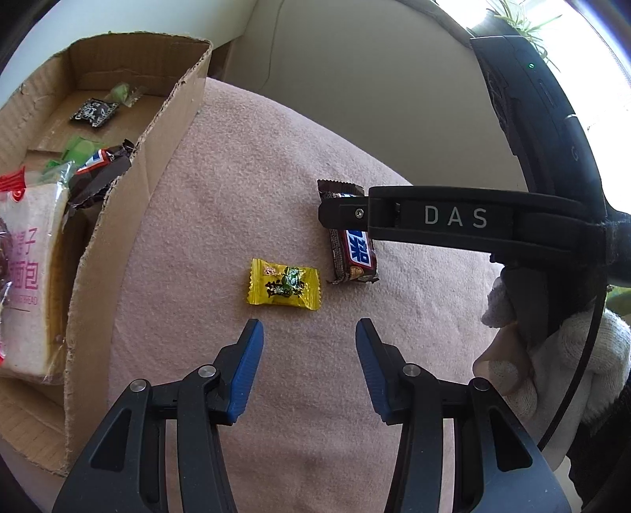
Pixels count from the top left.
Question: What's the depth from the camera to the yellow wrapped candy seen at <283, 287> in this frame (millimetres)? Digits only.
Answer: 140

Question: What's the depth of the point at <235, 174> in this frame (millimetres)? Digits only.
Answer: 154

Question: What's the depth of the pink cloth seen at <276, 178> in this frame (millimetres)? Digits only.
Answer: 165

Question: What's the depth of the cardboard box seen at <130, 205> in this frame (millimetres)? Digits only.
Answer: 88

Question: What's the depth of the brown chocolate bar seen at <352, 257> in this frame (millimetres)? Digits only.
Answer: 153

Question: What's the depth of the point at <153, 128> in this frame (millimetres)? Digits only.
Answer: 78

